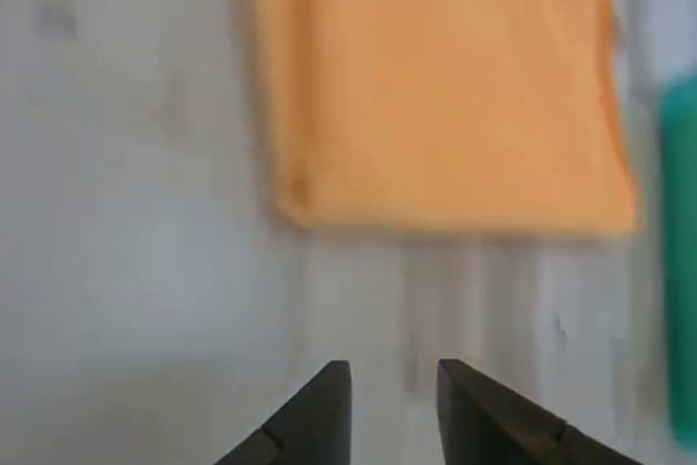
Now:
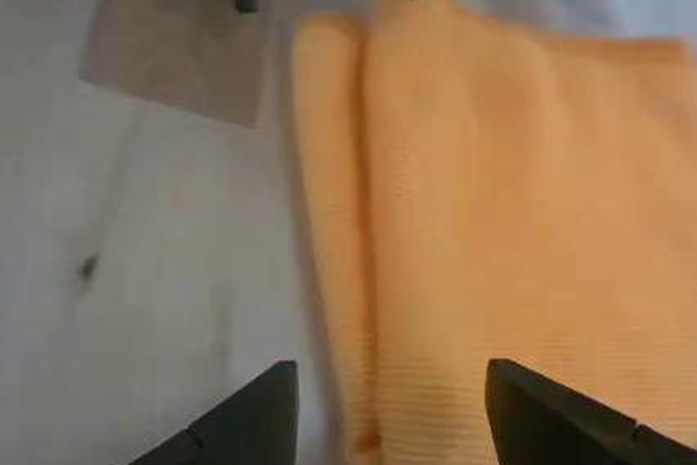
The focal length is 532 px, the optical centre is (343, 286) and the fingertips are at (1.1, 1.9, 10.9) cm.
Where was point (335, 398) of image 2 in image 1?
[271, 151]
